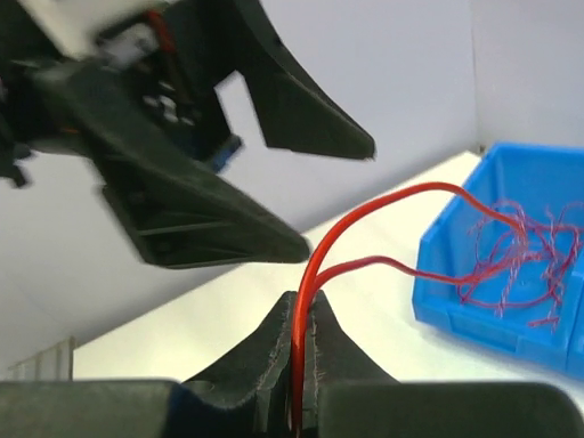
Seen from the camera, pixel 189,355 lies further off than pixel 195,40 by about 33.5 centimetres.
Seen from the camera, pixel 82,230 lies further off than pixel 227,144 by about 33.1 centimetres.
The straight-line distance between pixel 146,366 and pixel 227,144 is 41.1 centimetres.
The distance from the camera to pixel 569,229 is 53.3 centimetres.
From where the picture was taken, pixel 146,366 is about 58.0 centimetres away.
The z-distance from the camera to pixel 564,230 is 53.7 centimetres.
